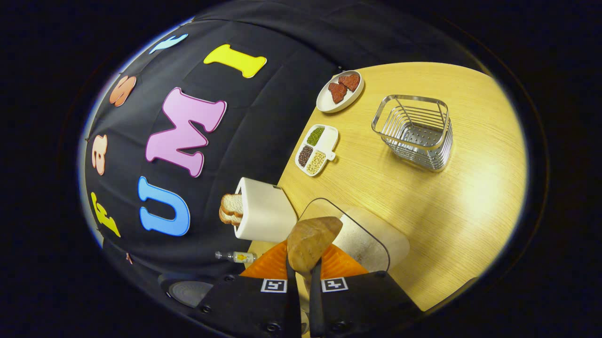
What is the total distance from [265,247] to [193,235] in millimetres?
422

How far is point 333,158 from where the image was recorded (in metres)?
0.351

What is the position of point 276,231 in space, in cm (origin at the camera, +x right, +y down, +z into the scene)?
(-7.2, 18.8, 38.9)

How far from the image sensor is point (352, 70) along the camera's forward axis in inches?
13.64

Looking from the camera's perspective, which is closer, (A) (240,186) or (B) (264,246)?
(A) (240,186)

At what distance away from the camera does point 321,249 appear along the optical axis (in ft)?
0.308

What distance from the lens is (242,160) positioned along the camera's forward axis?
1.987ft

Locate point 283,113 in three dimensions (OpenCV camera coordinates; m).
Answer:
(-0.082, -0.301, 0.627)

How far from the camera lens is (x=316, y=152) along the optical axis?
0.427 meters

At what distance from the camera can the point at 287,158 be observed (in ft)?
2.258

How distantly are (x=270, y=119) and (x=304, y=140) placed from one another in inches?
8.73

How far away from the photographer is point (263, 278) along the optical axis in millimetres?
66

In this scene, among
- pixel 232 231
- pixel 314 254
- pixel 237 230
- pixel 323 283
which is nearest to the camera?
pixel 323 283

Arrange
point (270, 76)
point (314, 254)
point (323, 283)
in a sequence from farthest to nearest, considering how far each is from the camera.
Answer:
point (270, 76), point (314, 254), point (323, 283)

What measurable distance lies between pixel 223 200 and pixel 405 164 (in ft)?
1.405

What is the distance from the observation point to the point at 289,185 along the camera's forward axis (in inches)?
20.77

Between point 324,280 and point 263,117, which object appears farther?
point 263,117

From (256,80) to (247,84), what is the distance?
4.8cm

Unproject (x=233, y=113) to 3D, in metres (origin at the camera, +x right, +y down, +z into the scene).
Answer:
(-0.283, -0.278, 0.534)

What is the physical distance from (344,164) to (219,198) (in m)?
0.556

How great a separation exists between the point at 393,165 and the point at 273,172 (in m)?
0.534

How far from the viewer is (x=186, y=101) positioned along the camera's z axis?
419 mm

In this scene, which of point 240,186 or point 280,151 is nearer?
point 240,186
